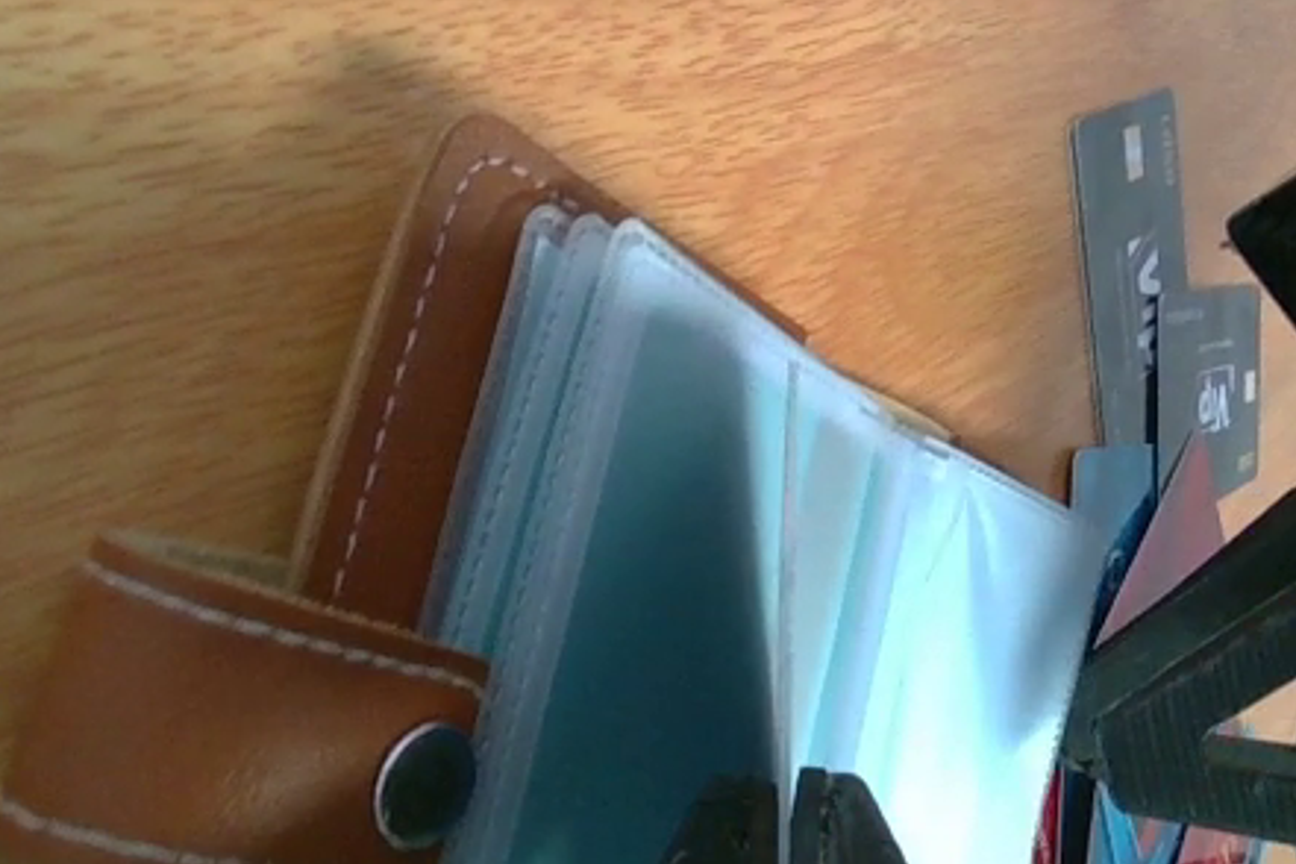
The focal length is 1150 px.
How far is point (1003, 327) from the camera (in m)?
0.20
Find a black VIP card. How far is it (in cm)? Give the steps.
Location: (1127, 183)
Edge pixels: (1121, 107), (1146, 441)
Size in the image = √((1146 − 1121)² + (441 − 107)²) = 335 px
Real size ≈ 7.1 cm
Depth = focal length × real size / size in the image = 1150 × 7.1 / 335 = 24.4 cm
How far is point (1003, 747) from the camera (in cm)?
17.7
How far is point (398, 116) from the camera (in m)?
0.10
